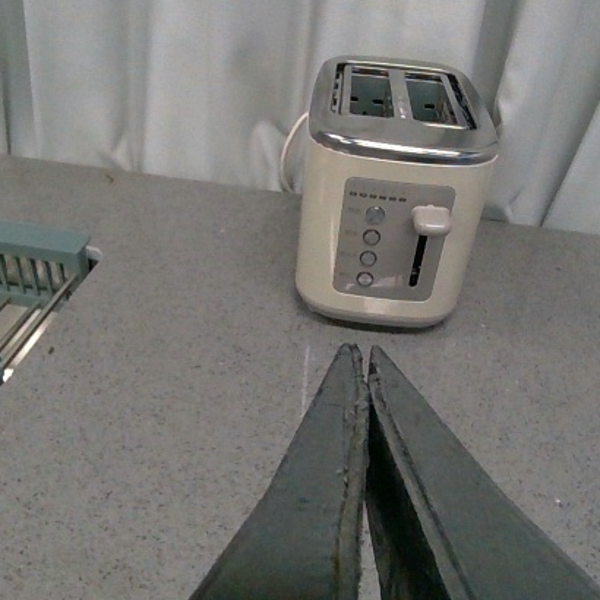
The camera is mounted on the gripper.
<question>To set a cup down as far from the toaster as possible, which side of the image should it go on, left or right?</question>
<answer>Left</answer>
<question>Scanning this image left to right, as in English, would you reach the toaster after or before the centre?</question>
<answer>After</answer>
